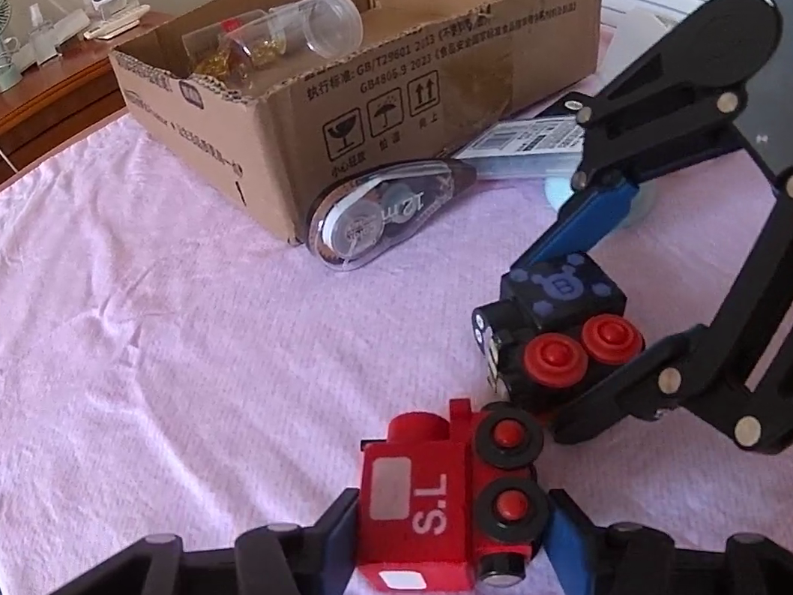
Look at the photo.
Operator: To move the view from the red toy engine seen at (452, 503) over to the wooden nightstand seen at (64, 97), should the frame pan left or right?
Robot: left
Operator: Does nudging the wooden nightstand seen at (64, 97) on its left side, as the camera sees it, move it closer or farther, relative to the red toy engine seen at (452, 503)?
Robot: closer
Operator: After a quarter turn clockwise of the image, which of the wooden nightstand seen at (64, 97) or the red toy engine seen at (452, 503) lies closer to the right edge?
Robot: the wooden nightstand
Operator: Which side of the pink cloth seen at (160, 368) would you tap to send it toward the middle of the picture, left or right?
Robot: left
